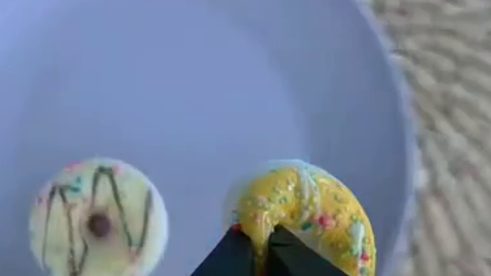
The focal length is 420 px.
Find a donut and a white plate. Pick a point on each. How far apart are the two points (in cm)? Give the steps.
Donut: at (98, 211), depth ~ 14.9 cm
White plate: at (184, 60), depth ~ 18.2 cm
Gap in the image plane ~ 6.8 cm
Depth gap = 18.2 - 14.9 = 3.3 cm
Straight-line distance = sqrt(gap in the image plane**2 + depth gap**2) = sqrt(6.8**2 + 3.3**2) = 7.6 cm
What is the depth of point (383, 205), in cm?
16.7
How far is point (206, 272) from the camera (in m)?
0.08
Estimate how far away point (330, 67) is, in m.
0.18
